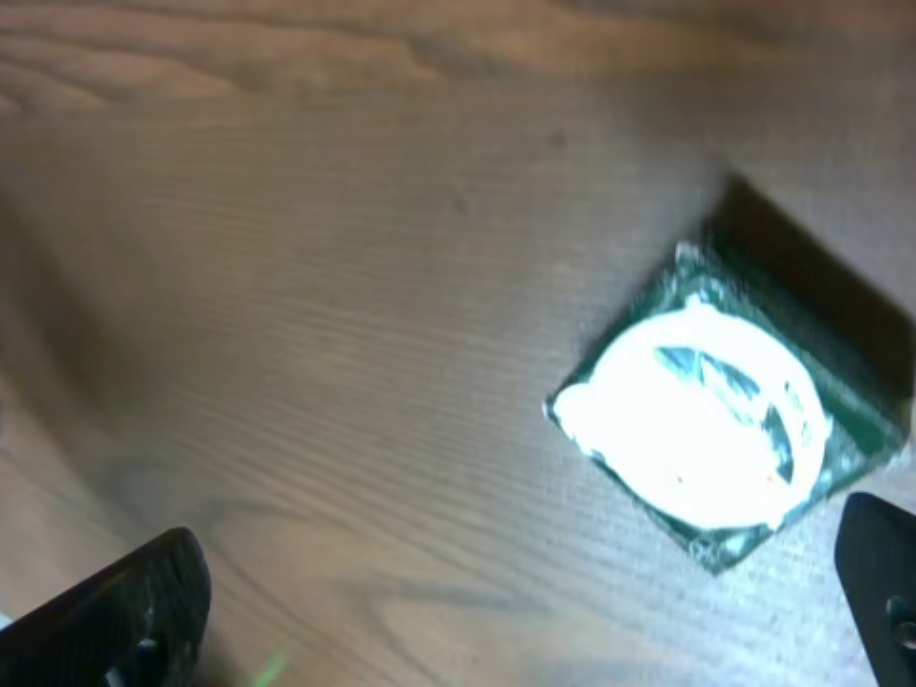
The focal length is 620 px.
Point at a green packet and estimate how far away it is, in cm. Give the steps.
Pixel: (724, 407)
Endpoints: (622, 312), (822, 498)
Apparent span = sqrt((822 - 622)^2 + (498 - 312)^2) = 273 px
Physical span: about 6.0 cm
Depth = focal length * physical span / apparent span = 620 * 6.0 / 273 = 13.6 cm
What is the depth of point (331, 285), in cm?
22.6
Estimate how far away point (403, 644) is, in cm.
27.4
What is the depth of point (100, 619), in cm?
7.0
